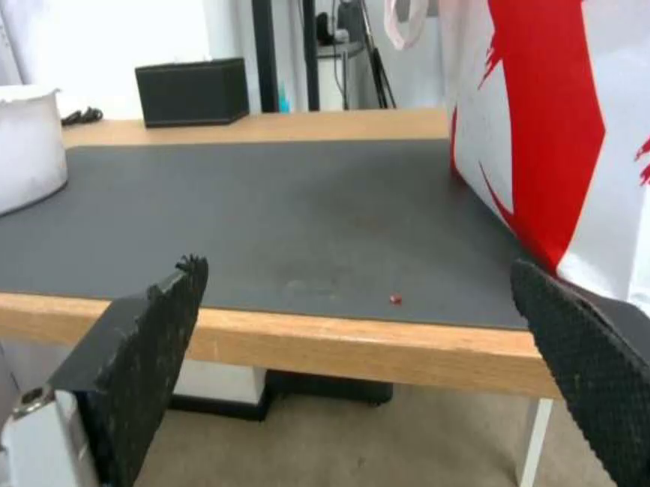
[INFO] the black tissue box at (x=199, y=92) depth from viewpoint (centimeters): 77
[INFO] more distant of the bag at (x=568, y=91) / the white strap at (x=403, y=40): white strap
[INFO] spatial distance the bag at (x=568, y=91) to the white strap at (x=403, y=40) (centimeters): 13
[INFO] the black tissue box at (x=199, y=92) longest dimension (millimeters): 228
